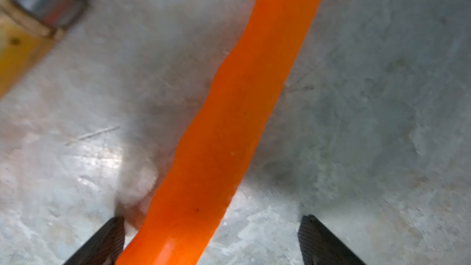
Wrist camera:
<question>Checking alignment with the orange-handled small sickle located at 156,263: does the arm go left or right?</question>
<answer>left</answer>
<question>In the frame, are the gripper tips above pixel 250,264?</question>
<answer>yes</answer>
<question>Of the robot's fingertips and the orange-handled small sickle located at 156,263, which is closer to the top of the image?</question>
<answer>the robot's fingertips</answer>
